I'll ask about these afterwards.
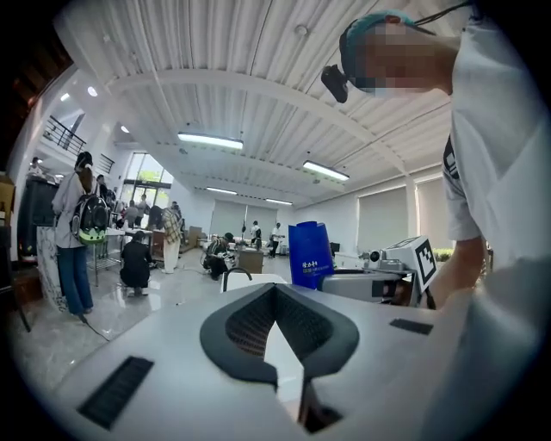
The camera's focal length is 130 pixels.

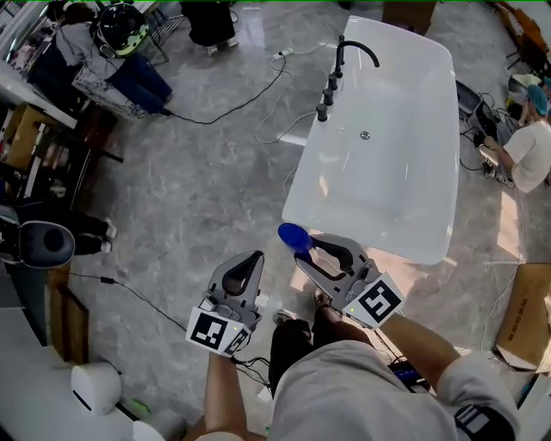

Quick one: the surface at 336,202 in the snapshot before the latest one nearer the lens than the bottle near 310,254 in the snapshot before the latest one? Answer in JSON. {"value": false}
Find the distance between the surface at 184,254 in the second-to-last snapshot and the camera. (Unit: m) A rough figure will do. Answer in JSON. {"value_m": 4.0}
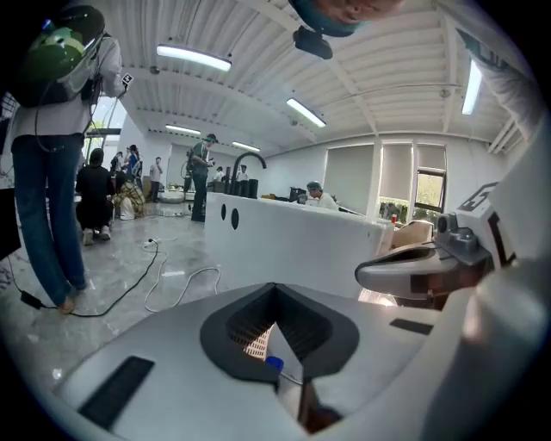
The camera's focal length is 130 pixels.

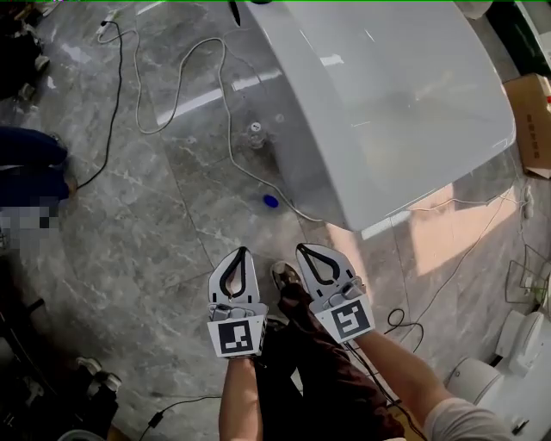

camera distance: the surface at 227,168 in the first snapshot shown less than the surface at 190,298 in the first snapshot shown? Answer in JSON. {"value": false}
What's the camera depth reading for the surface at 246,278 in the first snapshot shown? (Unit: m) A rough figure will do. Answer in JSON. {"value_m": 1.5}
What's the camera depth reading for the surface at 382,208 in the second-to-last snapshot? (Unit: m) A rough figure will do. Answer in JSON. {"value_m": 3.0}
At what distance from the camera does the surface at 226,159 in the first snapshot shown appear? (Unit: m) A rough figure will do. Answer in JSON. {"value_m": 2.9}
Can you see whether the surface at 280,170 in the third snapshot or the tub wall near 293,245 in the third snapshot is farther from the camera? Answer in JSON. {"value": "surface at 280,170 in the third snapshot"}
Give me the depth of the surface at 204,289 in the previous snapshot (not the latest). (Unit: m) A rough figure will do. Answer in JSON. {"value_m": 0.7}
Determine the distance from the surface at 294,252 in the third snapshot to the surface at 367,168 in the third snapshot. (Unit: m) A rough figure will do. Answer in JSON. {"value_m": 3.9}
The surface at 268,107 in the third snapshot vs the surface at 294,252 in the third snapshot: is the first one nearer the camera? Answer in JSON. {"value": false}
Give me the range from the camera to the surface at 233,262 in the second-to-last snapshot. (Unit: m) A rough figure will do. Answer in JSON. {"value_m": 0.7}
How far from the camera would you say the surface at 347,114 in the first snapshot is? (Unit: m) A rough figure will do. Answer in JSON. {"value_m": 1.4}
